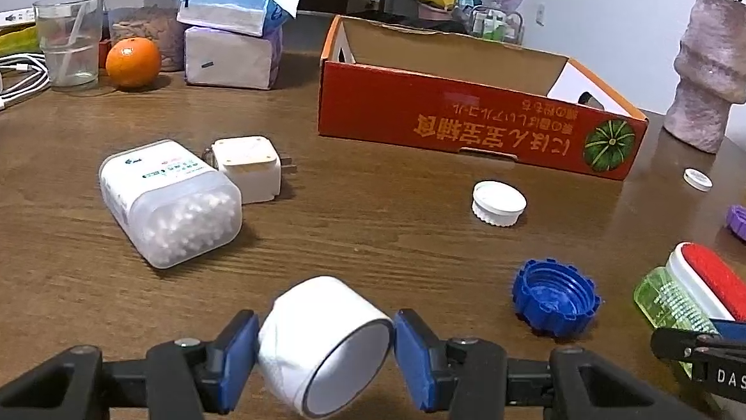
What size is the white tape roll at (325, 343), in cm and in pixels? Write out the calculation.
Real size ≈ 4.0 cm
Edges: (280, 398), (358, 294)
Apparent size = √((358 - 280)² + (398 - 294)²) = 130 px
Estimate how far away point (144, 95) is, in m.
0.485
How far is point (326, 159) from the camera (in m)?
0.397
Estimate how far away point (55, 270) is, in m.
0.252
